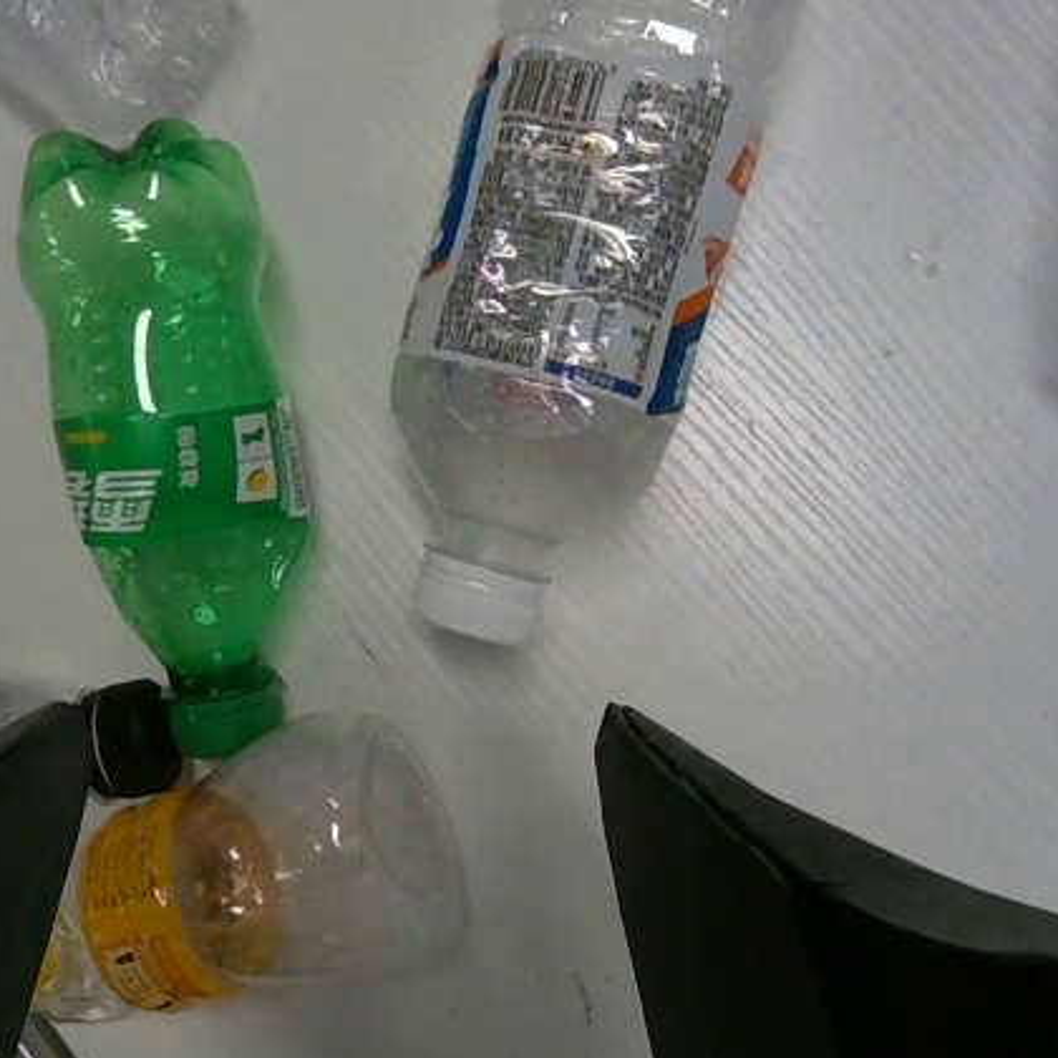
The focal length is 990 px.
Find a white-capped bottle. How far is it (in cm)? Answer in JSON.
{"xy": [615, 114], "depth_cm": 20.3}
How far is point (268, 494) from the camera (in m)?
0.253
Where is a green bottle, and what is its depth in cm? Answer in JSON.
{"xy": [139, 238], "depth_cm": 23.1}
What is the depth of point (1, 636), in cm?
30.9
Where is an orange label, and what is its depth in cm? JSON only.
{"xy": [134, 925], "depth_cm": 24.2}
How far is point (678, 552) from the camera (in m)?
0.265
